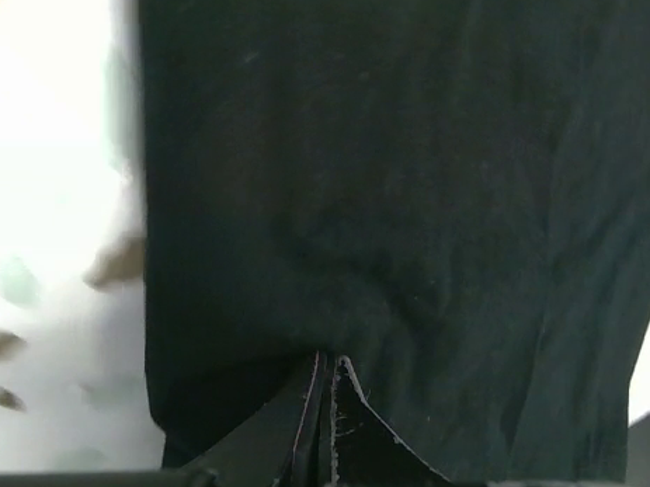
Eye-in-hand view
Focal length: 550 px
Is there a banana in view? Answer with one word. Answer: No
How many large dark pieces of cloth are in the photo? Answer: Just one
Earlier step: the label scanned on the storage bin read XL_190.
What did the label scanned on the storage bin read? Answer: It read XL_190
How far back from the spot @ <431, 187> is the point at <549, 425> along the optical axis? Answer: The front-to-back separation from the spot @ <431, 187> back to the point at <549, 425> is 7.8 cm.
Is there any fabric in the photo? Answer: Yes, there is fabric in view.
